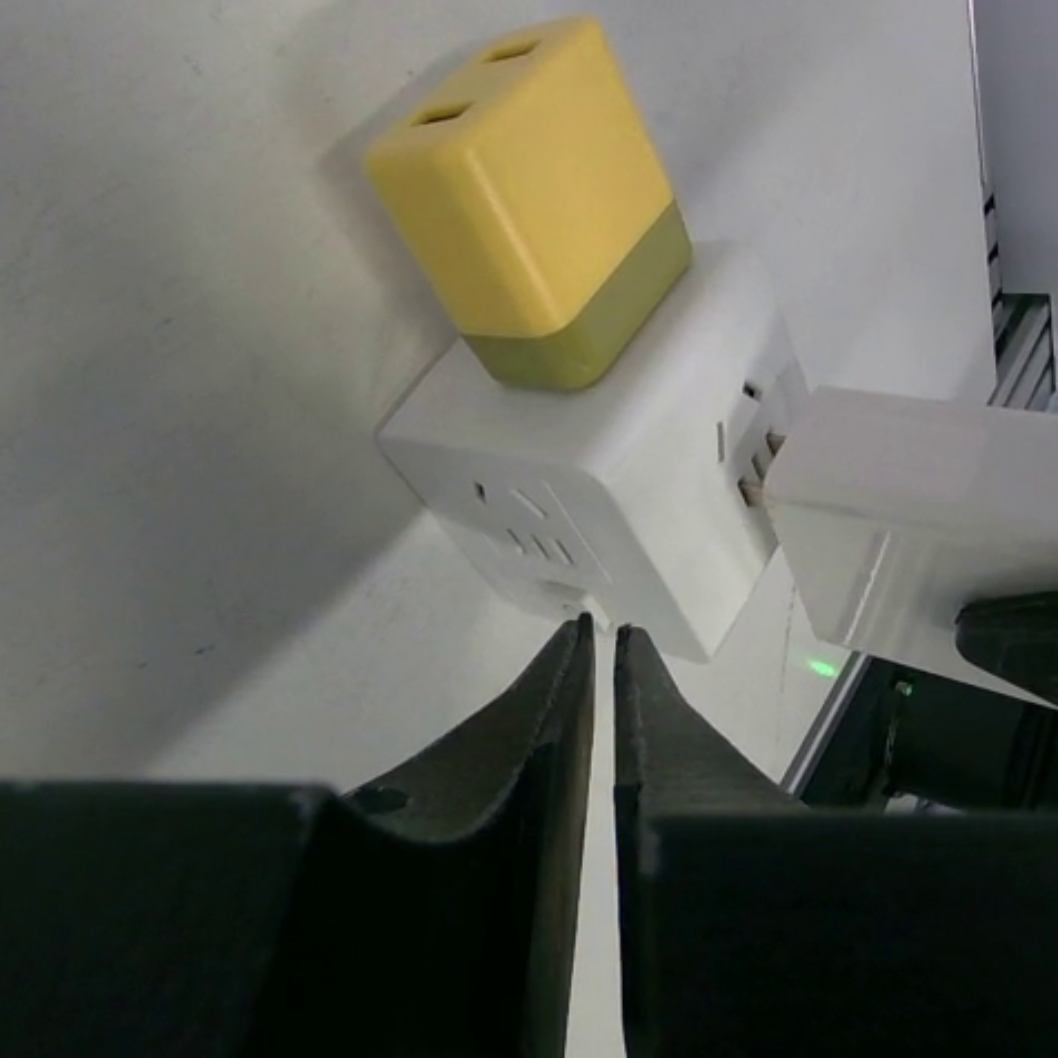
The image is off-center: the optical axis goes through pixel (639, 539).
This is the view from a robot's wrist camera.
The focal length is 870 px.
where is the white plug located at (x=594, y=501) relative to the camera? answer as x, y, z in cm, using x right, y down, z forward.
[-0.7, -0.6, 14.2]
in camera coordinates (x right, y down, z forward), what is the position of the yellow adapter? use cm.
[-1.7, -5.1, 12.4]
